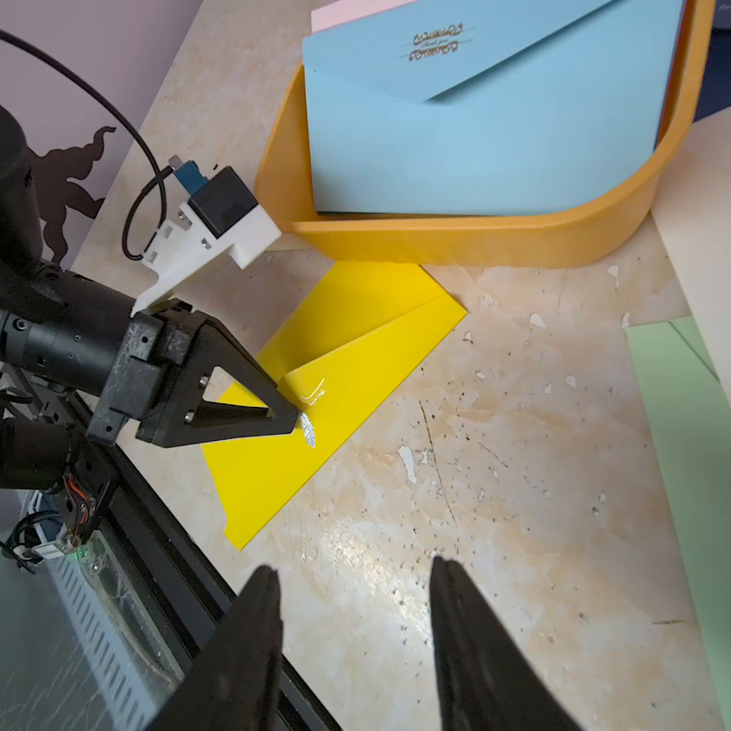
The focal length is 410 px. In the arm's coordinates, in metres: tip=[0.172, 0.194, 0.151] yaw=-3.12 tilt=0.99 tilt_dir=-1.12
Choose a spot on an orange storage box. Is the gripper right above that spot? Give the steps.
Orange storage box: at (561, 239)
Spot straight below the gripper: (507, 562)
Error right in the picture ≈ 0.053 m
Error up in the picture ≈ 0.127 m
Picture right, in the arm's axes = (cos(yaw), sin(yaw)) = (cos(-3.12), sin(-3.12)) = (-1.000, -0.022)
Picture up, in the arm's axes = (-sin(yaw), cos(yaw)) = (0.022, -1.000)
Move = error right × picture right + error up × picture up = 0.053 × (-1.000, -0.022) + 0.127 × (0.022, -1.000) = (-0.050, -0.128) m
Goal = tip + move = (0.172, 0.194) + (-0.050, -0.128) = (0.122, 0.066) m
Length of the move = √((-0.050)² + (-0.128)²) = 0.137 m
Lined up (within 0.02 m)? 0.137 ≥ 0.02, so no
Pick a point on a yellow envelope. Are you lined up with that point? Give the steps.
Yellow envelope: at (379, 313)
Spot straight below the gripper: (507, 562)
Error right in the picture ≈ -0.068 m
Error up in the picture ≈ 0.145 m
Picture right, in the arm's axes = (cos(yaw), sin(yaw)) = (cos(-3.12), sin(-3.12)) = (-1.000, -0.022)
Picture up, in the arm's axes = (-sin(yaw), cos(yaw)) = (0.022, -1.000)
Move = error right × picture right + error up × picture up = -0.068 × (-1.000, -0.022) + 0.145 × (0.022, -1.000) = (0.071, -0.144) m
Goal = tip + move = (0.172, 0.194) + (0.071, -0.144) = (0.243, 0.050) m
Length of the move = √(0.071² + (-0.144)²) = 0.161 m
Lined up (within 0.02 m)? 0.161 ≥ 0.02, so no
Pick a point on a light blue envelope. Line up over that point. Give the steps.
Light blue envelope: at (485, 108)
Spot straight below the gripper: (507, 562)
Error right in the picture ≈ 0.030 m (measured parallel to the ground, though from here the point appears left of the landing spot)
Error up in the picture ≈ 0.216 m
Picture right, in the arm's axes = (cos(yaw), sin(yaw)) = (cos(-3.12), sin(-3.12)) = (-1.000, -0.022)
Picture up, in the arm's axes = (-sin(yaw), cos(yaw)) = (0.022, -1.000)
Move = error right × picture right + error up × picture up = 0.030 × (-1.000, -0.022) + 0.216 × (0.022, -1.000) = (-0.025, -0.217) m
Goal = tip + move = (0.172, 0.194) + (-0.025, -0.217) = (0.147, -0.023) m
Length of the move = √((-0.025)² + (-0.217)²) = 0.218 m
Lined up before moving (within 0.02 m)? 0.218 ≥ 0.02, so no
